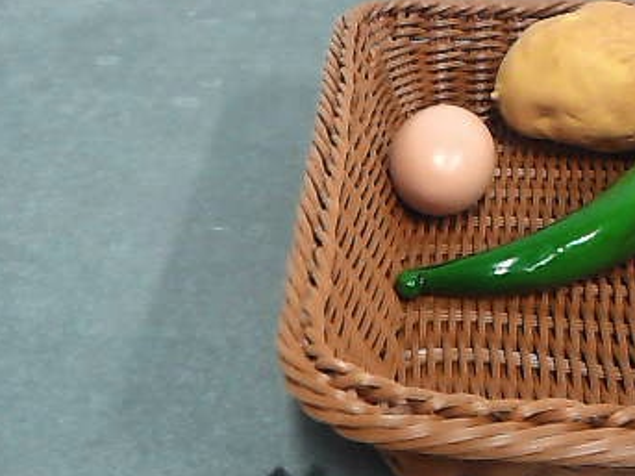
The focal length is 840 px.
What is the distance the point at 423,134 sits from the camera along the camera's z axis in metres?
0.337

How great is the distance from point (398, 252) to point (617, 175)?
0.400 feet

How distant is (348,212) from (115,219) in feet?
0.444

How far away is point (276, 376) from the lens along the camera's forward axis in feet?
0.957

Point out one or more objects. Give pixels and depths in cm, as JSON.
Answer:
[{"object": "small pale pinkish fruit", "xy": [443, 158], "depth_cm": 33.1}, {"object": "wicker basket", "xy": [563, 419], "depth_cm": 19.8}, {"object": "green pepper", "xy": [584, 232], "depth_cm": 30.7}, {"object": "orange-yellow fruit", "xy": [602, 73], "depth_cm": 36.1}]

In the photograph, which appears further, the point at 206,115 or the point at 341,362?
the point at 206,115

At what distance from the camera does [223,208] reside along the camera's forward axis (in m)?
0.383

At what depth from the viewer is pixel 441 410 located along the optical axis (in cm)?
20.2

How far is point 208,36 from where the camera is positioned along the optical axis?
1.833ft

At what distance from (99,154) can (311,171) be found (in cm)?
17.0

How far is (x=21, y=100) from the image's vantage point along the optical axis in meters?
0.475

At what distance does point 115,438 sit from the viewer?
0.880 feet

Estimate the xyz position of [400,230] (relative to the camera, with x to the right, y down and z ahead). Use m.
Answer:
(0.034, -0.003, 0.342)

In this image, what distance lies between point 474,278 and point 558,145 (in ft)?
0.432

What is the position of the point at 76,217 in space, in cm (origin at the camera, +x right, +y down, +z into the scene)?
(-10.8, -0.9, 37.6)

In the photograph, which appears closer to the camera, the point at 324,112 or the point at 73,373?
the point at 73,373

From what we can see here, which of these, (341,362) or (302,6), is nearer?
(341,362)

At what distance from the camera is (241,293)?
331mm
